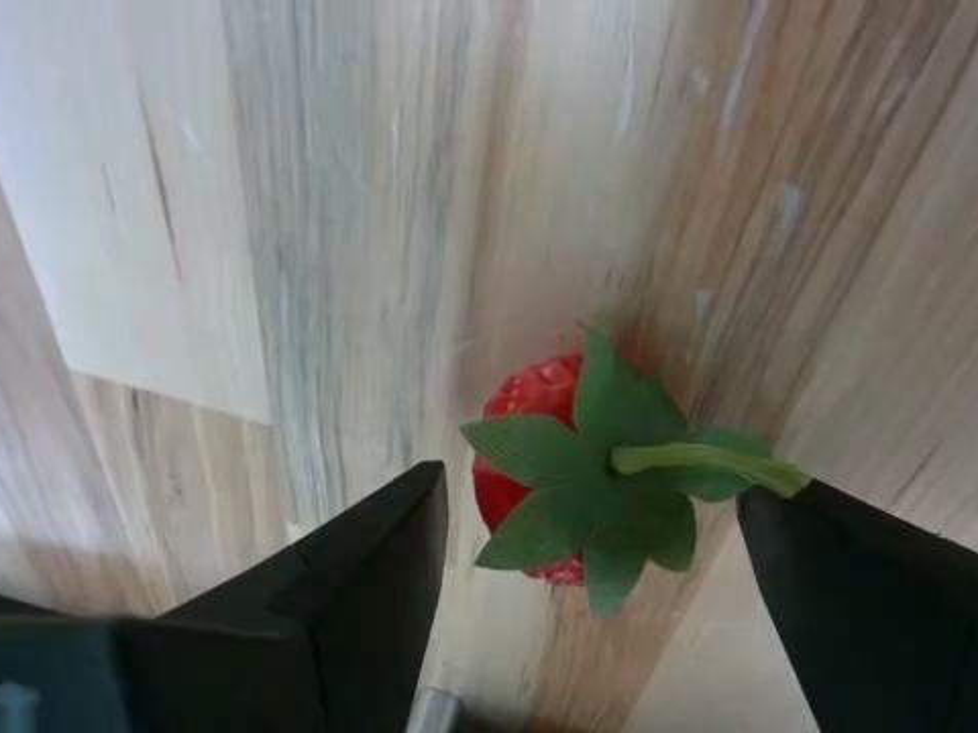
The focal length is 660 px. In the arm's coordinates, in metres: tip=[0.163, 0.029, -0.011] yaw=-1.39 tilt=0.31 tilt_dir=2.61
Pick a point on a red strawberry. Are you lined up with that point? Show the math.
Red strawberry: at (534, 393)
Spot straight below the gripper: (591, 488)
Error right in the image ≈ -0.008 m
Error up in the image ≈ 0.025 m
Image right, in the arm's axes = (cos(yaw), sin(yaw)) = (cos(-1.39), sin(-1.39)) = (0.180, -0.984)
Image up, in the arm's axes = (-sin(yaw), cos(yaw)) = (0.984, 0.180)
Move = error right * image right + error up * image up = -0.008 * (0.180, -0.984) + 0.025 * (0.984, 0.180) = (0.023, 0.012) m
Goal = tip + move = (0.163, 0.029) + (0.023, 0.012) = (0.186, 0.041) m
Length of the move = sqrt(0.023^2 + 0.012^2) = 0.026 m
Lined up (within 0.02 m)? 0.026 >= 0.02, so no
